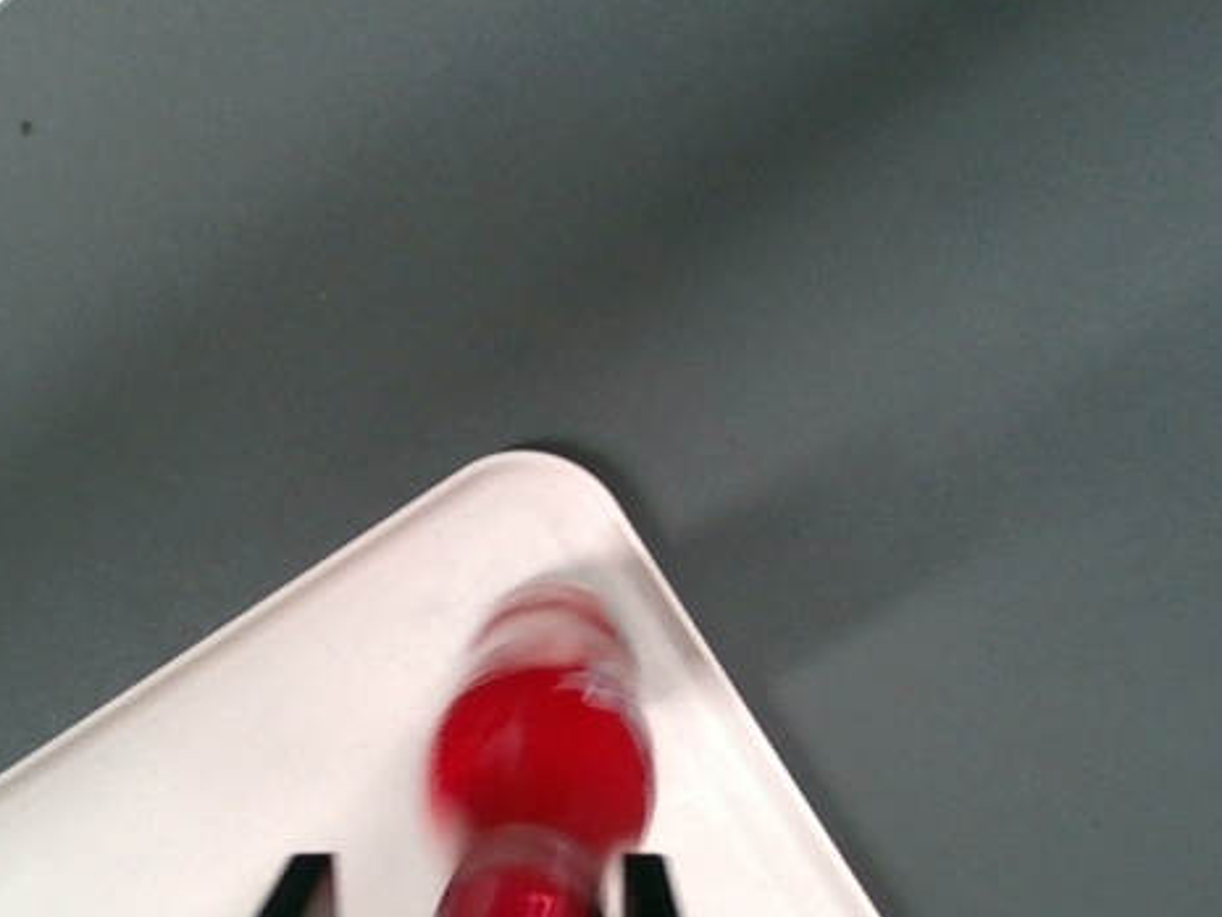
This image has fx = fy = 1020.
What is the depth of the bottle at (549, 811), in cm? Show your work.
Real size ≈ 4.2 cm
Edges: (434, 811), (650, 811)
Apparent size = 650 - 434 = 216 px
Distance = focal length × real size / apparent size = 1020 × 4.2 / 216 = 19.8 cm
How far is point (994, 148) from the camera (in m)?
0.298
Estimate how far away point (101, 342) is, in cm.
32.0
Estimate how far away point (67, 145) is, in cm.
31.3
